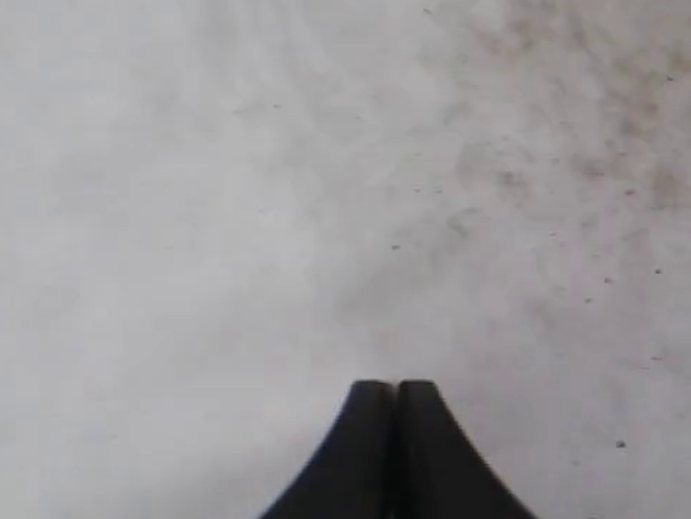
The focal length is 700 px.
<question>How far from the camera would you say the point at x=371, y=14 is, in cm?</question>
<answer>Maybe 25 cm.</answer>
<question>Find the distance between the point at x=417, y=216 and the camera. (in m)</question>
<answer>Close to 0.24 m.</answer>
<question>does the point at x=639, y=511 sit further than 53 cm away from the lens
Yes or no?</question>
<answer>no</answer>
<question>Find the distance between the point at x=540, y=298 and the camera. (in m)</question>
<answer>0.23 m from the camera.</answer>
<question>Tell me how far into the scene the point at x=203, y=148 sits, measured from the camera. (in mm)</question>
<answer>Estimated at 242 mm.</answer>
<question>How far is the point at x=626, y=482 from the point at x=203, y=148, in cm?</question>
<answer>Estimated: 18 cm.</answer>
